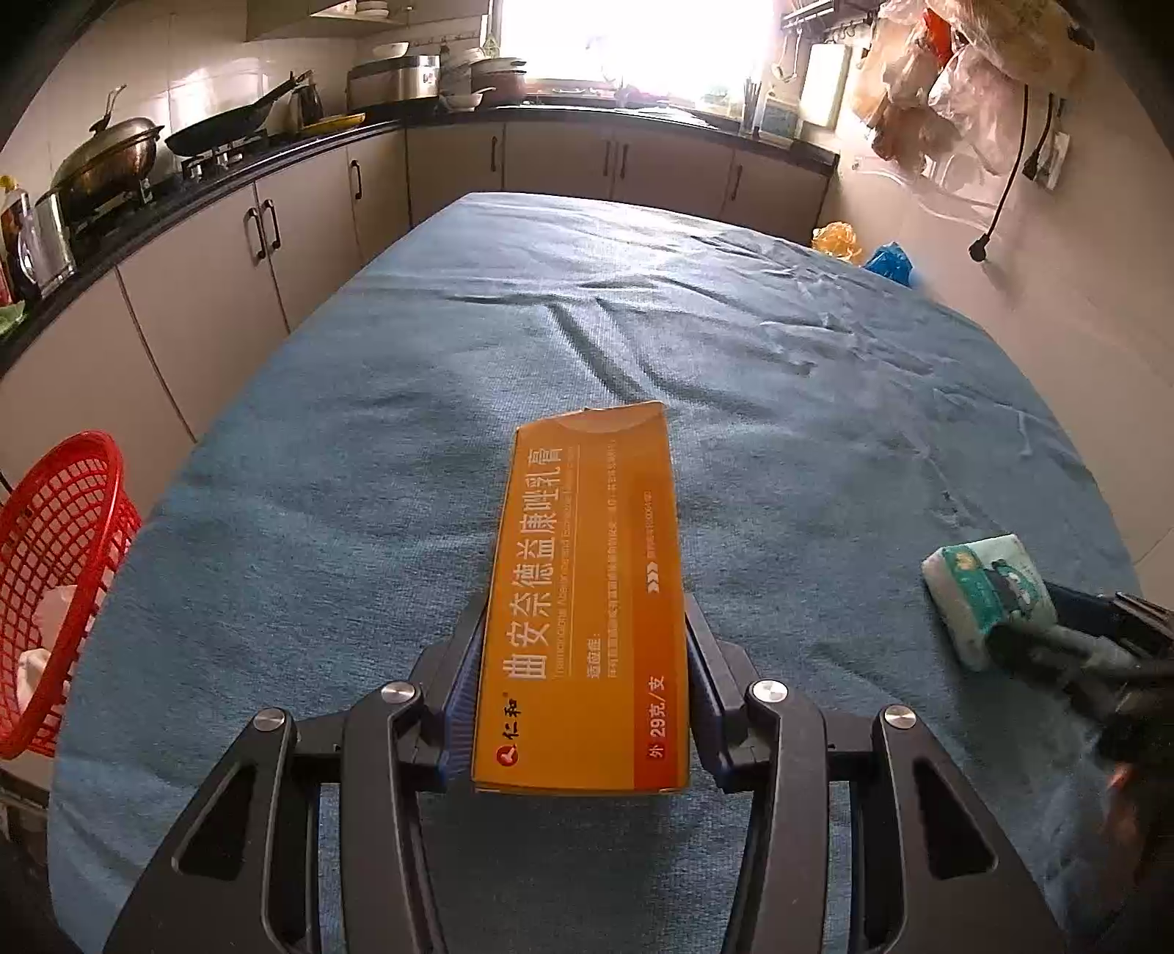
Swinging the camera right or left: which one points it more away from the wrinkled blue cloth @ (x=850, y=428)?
left
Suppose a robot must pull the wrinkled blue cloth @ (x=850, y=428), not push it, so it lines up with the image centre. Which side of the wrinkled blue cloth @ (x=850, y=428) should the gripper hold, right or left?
left
